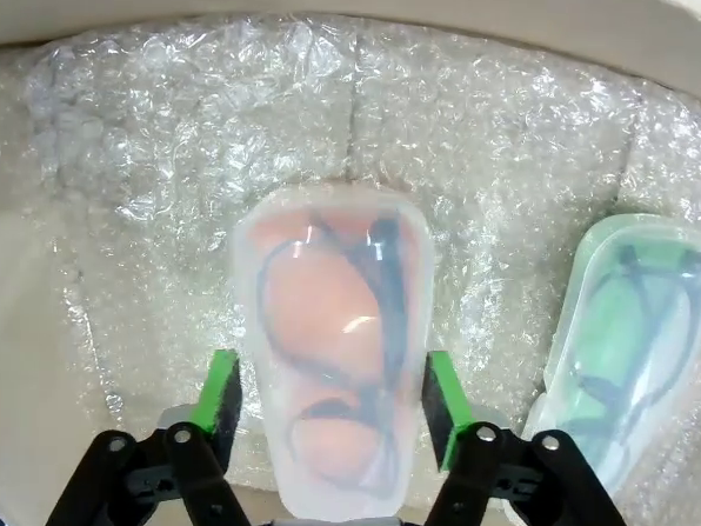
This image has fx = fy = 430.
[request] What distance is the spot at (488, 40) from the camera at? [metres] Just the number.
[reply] 0.109
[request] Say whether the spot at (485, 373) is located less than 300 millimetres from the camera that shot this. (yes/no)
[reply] yes
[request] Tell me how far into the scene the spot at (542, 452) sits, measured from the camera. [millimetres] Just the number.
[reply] 88
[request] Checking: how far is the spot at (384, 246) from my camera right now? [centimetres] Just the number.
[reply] 12.6
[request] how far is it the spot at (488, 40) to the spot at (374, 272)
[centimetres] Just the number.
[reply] 7.9
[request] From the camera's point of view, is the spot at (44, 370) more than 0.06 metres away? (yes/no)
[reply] yes
